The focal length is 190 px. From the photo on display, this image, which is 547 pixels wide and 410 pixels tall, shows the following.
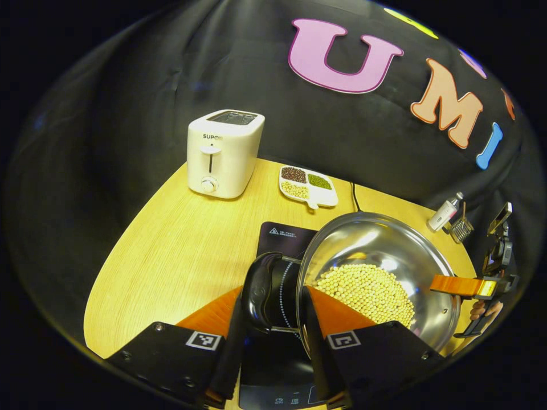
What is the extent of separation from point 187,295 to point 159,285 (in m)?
0.040

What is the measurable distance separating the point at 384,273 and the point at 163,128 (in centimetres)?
63.1

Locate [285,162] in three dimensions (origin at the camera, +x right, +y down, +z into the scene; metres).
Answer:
(0.037, -0.152, 0.558)

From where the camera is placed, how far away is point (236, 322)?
0.281 ft

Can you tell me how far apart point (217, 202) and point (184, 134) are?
0.302 m

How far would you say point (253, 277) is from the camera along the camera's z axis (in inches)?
5.18

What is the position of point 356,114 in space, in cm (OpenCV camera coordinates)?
(22.8, -28.5, 40.4)

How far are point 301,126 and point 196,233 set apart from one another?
0.413 metres

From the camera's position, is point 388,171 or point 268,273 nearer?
point 268,273

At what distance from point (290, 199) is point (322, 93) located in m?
0.332

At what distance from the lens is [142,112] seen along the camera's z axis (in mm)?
325

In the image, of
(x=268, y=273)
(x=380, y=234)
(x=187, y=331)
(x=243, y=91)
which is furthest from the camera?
(x=243, y=91)

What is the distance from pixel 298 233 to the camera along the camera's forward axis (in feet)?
0.857

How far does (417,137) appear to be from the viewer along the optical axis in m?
0.397

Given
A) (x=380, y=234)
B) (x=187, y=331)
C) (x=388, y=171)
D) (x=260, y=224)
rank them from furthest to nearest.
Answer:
(x=388, y=171) > (x=260, y=224) > (x=380, y=234) > (x=187, y=331)

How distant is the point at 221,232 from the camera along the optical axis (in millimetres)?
280

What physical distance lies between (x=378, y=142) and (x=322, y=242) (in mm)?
452

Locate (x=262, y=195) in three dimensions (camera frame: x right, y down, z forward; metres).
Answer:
(-0.024, -0.024, 0.389)

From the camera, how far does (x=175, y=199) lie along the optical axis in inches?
12.03

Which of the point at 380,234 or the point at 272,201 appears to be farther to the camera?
the point at 272,201

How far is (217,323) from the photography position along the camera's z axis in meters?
0.081

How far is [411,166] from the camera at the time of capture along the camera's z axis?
47.8 cm

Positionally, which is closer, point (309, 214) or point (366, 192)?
point (309, 214)
